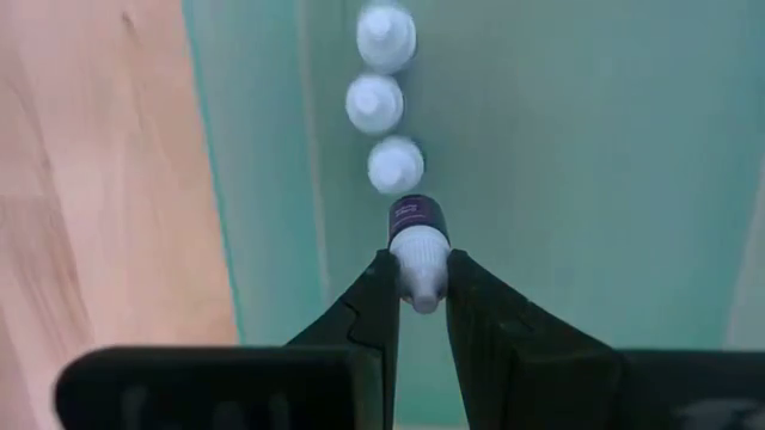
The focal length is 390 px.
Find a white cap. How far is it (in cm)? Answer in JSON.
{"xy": [395, 163], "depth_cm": 11.2}
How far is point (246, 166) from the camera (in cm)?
16.2
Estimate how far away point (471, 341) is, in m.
0.080
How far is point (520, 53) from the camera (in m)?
0.140
